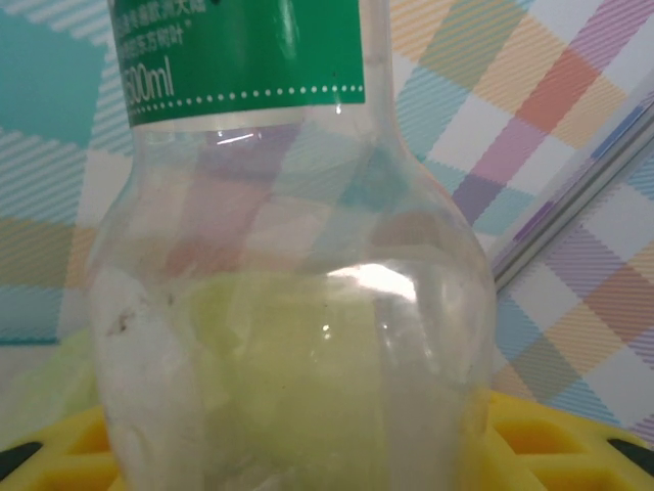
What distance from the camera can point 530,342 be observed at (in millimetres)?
717

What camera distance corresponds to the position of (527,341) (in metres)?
0.72

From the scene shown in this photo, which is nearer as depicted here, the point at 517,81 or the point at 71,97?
the point at 71,97

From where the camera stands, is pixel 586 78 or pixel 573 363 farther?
pixel 573 363

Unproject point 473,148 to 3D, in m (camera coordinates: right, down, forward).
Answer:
(0.195, -0.126, 0.512)

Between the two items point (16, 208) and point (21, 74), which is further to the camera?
point (16, 208)

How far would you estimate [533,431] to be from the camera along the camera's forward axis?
66 millimetres

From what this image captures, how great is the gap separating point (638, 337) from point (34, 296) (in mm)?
796

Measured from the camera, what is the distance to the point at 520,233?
2.312 ft

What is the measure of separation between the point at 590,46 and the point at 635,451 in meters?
0.55

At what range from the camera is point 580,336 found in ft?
2.14

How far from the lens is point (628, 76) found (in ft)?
1.72

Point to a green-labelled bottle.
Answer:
[286,307]

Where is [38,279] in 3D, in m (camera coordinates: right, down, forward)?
(-0.291, 0.034, 0.408)

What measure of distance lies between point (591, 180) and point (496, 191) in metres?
0.18

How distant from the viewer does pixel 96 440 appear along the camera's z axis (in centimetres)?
6.4

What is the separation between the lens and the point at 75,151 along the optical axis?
1.109 ft

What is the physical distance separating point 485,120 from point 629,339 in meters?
0.41
